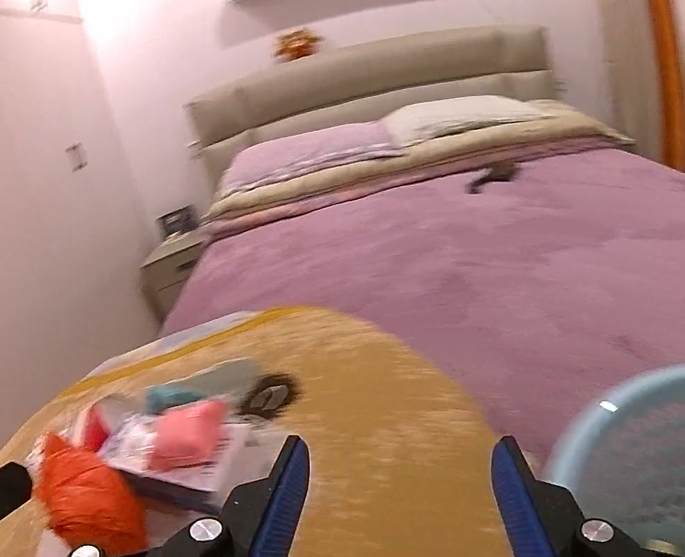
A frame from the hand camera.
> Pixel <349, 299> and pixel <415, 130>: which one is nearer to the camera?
pixel <349, 299>
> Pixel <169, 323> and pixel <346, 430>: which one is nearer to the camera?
pixel <346, 430>
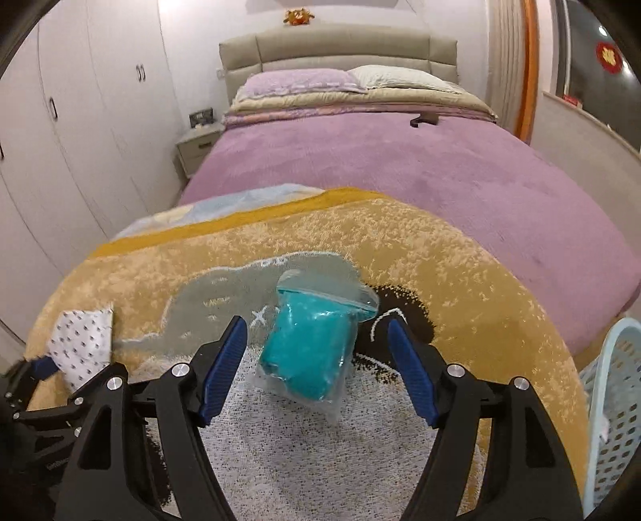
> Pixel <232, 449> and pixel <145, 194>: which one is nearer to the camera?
pixel <232, 449>
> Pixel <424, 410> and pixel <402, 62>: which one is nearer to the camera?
pixel <424, 410>
